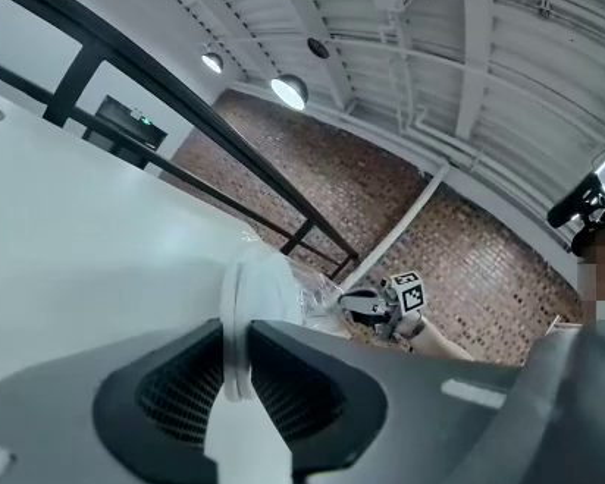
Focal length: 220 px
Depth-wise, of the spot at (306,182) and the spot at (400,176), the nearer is the spot at (400,176).
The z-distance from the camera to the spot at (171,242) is 0.28 meters.
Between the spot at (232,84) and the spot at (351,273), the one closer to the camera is the spot at (351,273).
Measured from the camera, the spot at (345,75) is 3.10 meters away.
